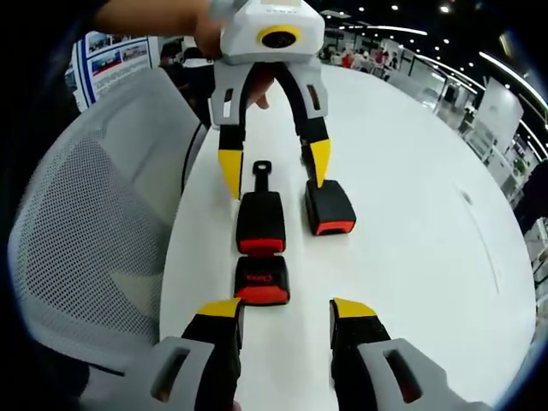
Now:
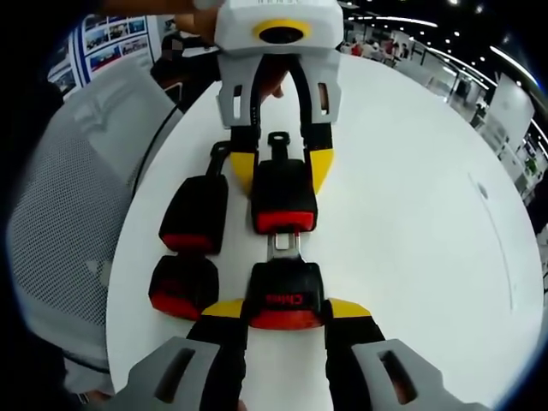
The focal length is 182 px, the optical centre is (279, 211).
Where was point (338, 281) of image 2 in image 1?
[366, 267]
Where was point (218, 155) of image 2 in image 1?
[261, 173]
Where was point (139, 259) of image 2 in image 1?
[200, 264]
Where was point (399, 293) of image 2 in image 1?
[405, 274]
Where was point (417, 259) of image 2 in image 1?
[415, 251]
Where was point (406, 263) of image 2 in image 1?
[408, 253]
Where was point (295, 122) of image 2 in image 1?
hidden
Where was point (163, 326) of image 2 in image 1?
hidden
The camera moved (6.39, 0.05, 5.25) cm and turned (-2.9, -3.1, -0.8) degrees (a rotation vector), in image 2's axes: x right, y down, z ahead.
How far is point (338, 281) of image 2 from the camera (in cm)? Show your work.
Match in image 1: (366, 267)
Lens distortion: too large to triangulate
Depth ≈ 13.6 cm
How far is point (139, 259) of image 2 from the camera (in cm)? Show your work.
Match in image 1: (200, 264)
Lens distortion: too large to triangulate
Depth ≈ 14.4 cm
